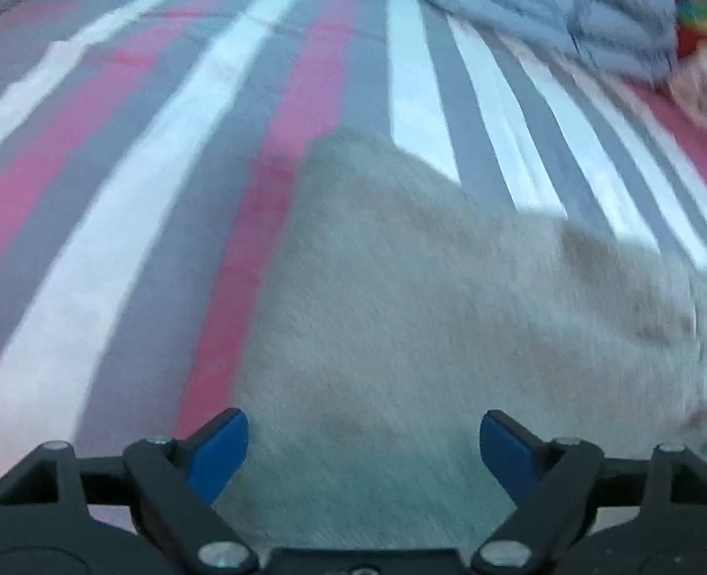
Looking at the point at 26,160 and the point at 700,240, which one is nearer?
the point at 26,160

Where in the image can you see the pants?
[442, 318]

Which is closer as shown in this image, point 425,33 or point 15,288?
point 15,288

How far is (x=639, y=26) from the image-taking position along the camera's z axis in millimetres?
695

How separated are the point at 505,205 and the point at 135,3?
0.608 meters

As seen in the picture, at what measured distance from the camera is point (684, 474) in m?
0.074

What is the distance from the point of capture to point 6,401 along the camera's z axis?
180 millimetres

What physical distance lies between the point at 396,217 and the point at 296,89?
0.872 ft

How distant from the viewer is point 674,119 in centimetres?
68.6

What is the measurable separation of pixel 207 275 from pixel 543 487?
21.8cm

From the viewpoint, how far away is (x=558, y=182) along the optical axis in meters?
0.413

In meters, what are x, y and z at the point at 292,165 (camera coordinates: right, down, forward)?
(-0.046, -0.091, 0.347)

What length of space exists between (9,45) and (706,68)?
1.161 meters

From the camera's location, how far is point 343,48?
1.722ft

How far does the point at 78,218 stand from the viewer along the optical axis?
0.268m

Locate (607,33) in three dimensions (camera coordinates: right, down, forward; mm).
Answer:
(471, -482, 716)

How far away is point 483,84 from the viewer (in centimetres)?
53.3

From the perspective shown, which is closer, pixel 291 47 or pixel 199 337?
pixel 199 337
